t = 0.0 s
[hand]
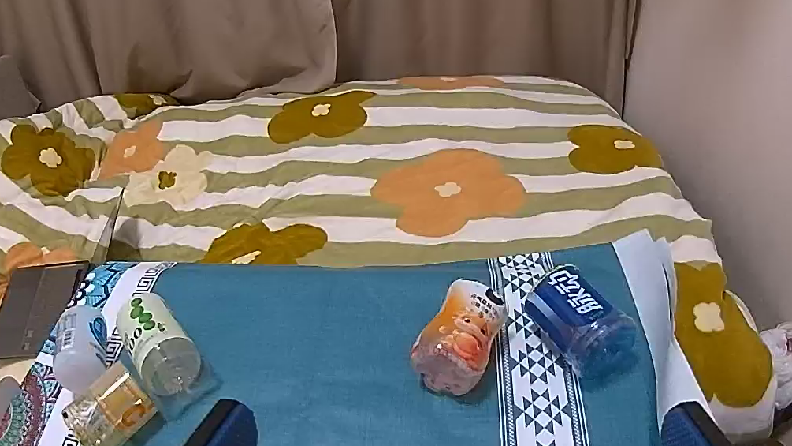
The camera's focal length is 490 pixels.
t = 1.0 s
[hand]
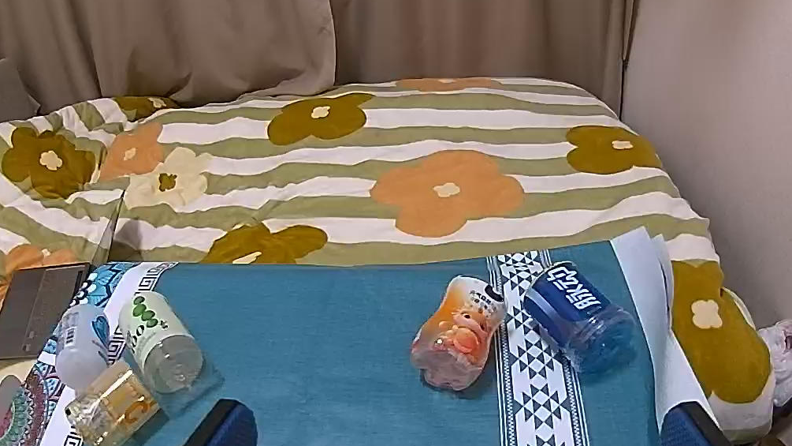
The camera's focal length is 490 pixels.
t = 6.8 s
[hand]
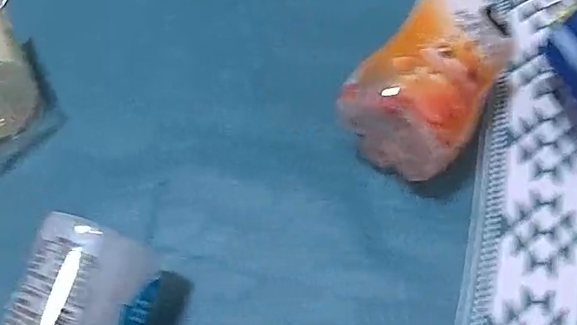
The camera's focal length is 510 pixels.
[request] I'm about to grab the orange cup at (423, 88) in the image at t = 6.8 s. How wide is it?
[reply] The breadth of the orange cup at (423, 88) in the image at t = 6.8 s is about 6 cm.
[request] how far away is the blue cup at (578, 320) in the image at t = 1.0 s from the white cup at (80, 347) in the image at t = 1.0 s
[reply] The real-world distance between the white cup at (80, 347) in the image at t = 1.0 s and the blue cup at (578, 320) in the image at t = 1.0 s is approximately 47 cm.
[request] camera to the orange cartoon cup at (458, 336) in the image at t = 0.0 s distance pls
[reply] In camera coordinates, the orange cartoon cup at (458, 336) in the image at t = 0.0 s has a depth of 37 cm.
